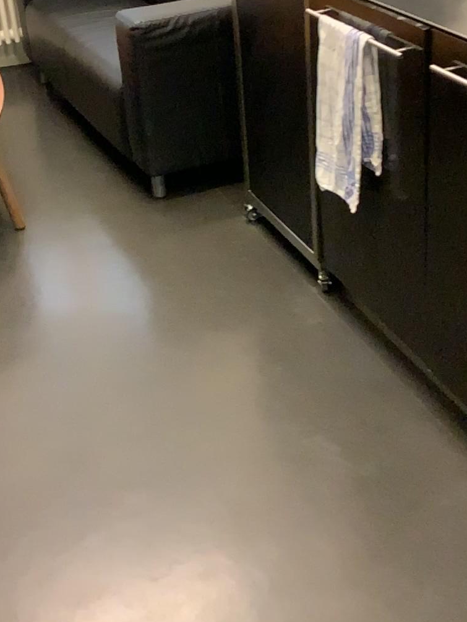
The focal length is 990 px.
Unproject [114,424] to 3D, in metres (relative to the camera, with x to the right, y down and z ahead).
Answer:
(-0.28, 0.26, 2.33)

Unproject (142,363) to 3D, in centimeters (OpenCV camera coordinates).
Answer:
(-23, 13, 254)

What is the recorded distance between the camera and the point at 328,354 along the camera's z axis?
8.30 ft

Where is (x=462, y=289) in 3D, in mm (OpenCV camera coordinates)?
(471, -45, 2040)

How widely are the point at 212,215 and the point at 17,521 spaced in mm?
1491

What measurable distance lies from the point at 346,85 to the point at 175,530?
1.05m

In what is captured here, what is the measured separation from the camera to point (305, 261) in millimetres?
2946

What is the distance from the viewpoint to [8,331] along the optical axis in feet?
8.92

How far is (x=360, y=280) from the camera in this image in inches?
98.7

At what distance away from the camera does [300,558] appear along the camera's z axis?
1928 mm

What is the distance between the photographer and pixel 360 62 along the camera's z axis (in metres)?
2.15

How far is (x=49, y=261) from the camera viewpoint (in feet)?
10.0

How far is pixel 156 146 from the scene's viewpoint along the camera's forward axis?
129 inches

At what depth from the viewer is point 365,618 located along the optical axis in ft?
5.90
